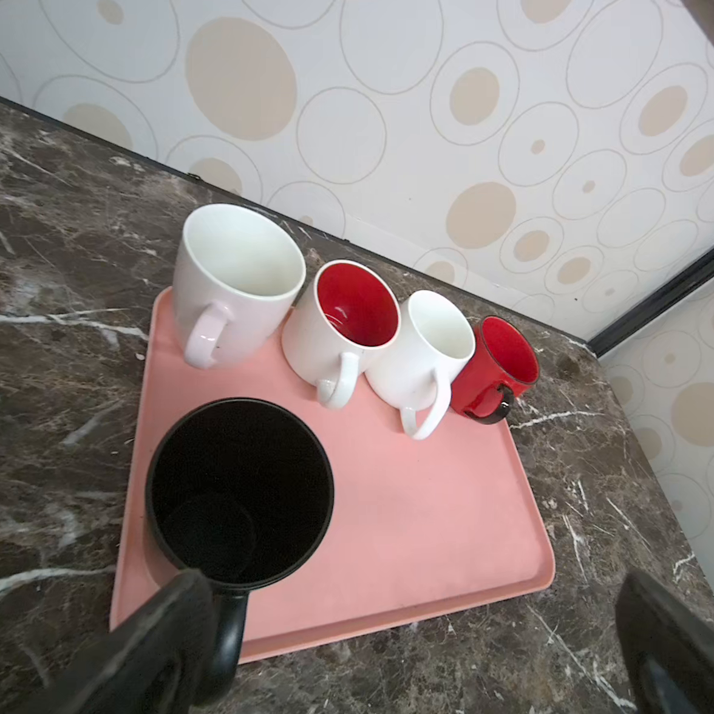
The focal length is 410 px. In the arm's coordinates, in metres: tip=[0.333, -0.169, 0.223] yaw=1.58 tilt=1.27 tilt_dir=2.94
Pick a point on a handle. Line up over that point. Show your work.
Handle: at (220, 669)
Where the gripper would land: (235, 679)
Offset right in the image ≈ -0.008 m
Offset up in the image ≈ 0.003 m
Image right, in the arm's axes = (cos(yaw), sin(yaw)) = (cos(1.58), sin(1.58)) = (-0.009, 1.000)
Image up, in the arm's axes = (-sin(yaw), cos(yaw)) = (-1.000, -0.009)
Move = offset right × image right + offset up × image up = -0.008 × (-0.009, 1.000) + 0.003 × (-1.000, -0.009) = (-0.003, -0.008) m
New position = tip + move = (0.333, -0.169) + (-0.003, -0.008) = (0.330, -0.177) m
Distance to move = √((-0.003)² + (-0.008)²) = 0.009 m
Lined up to begin with (within 0.02 m)? 0.009 < 0.02, so yes
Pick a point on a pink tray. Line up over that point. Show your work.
Pink tray: at (435, 544)
Where the gripper would land: (235, 679)
Offset right in the image ≈ 0.167 m
Offset up in the image ≈ 0.109 m
Image right, in the arm's axes = (cos(yaw), sin(yaw)) = (cos(1.58), sin(1.58)) = (-0.009, 1.000)
Image up, in the arm's axes = (-sin(yaw), cos(yaw)) = (-1.000, -0.009)
Move = offset right × image right + offset up × image up = 0.167 × (-0.009, 1.000) + 0.109 × (-1.000, -0.009) = (-0.111, 0.166) m
New position = tip + move = (0.333, -0.169) + (-0.111, 0.166) = (0.222, -0.003) m
Distance to move = √((-0.111)² + 0.166²) = 0.200 m
Lined up to begin with (within 0.02 m)? 0.200 ≥ 0.02, so no
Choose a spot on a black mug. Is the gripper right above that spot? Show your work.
Black mug: at (240, 487)
Where the gripper would land: (235, 679)
Offset right in the image ≈ -0.009 m
Offset up in the image ≈ 0.103 m
Image right, in the arm's axes = (cos(yaw), sin(yaw)) = (cos(1.58), sin(1.58)) = (-0.009, 1.000)
Image up, in the arm's axes = (-sin(yaw), cos(yaw)) = (-1.000, -0.009)
Move = offset right × image right + offset up × image up = -0.009 × (-0.009, 1.000) + 0.103 × (-1.000, -0.009) = (-0.103, -0.010) m
New position = tip + move = (0.333, -0.169) + (-0.103, -0.010) = (0.230, -0.179) m
Distance to move = √((-0.103)² + (-0.010)²) = 0.103 m
Lined up (within 0.02 m)? 0.103 ≥ 0.02, so no
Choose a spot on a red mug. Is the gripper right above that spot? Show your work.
Red mug: at (499, 373)
Where the gripper would land: (235, 679)
Offset right in the image ≈ 0.194 m
Offset up in the image ≈ 0.250 m
Image right, in the arm's axes = (cos(yaw), sin(yaw)) = (cos(1.58), sin(1.58)) = (-0.009, 1.000)
Image up, in the arm's axes = (-sin(yaw), cos(yaw)) = (-1.000, -0.009)
Move = offset right × image right + offset up × image up = 0.194 × (-0.009, 1.000) + 0.250 × (-1.000, -0.009) = (-0.252, 0.192) m
New position = tip + move = (0.333, -0.169) + (-0.252, 0.192) = (0.081, 0.023) m
Distance to move = √((-0.252)² + 0.192²) = 0.317 m
Lined up (within 0.02 m)? 0.317 ≥ 0.02, so no
